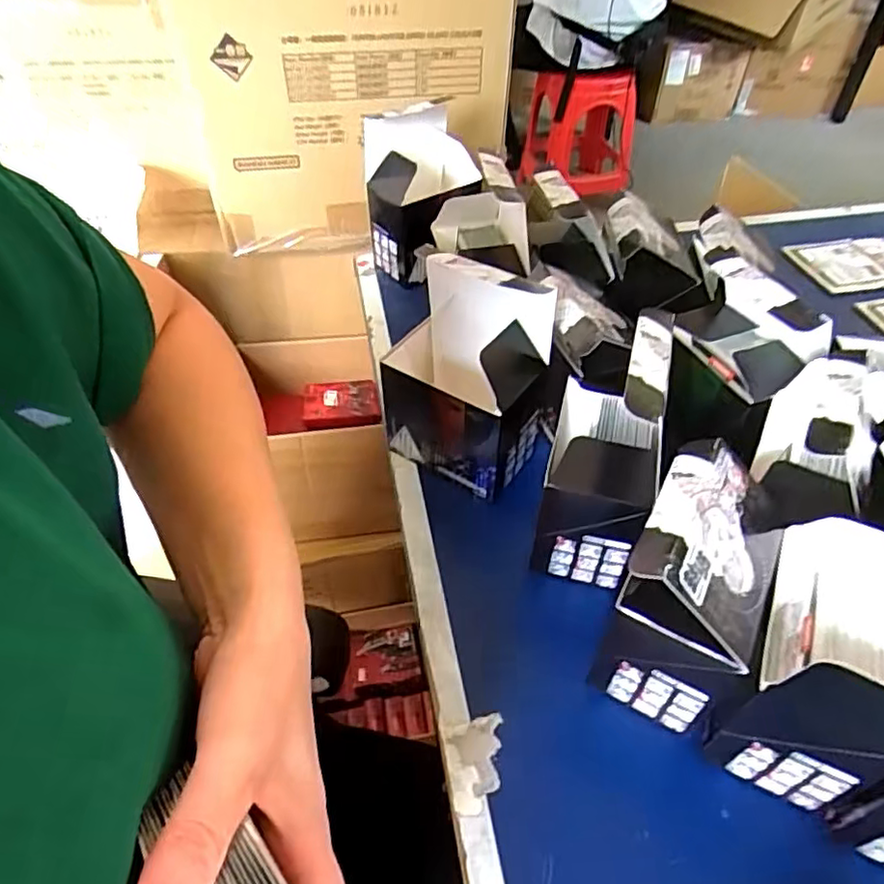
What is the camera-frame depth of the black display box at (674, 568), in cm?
36.1
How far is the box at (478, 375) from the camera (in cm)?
47.0
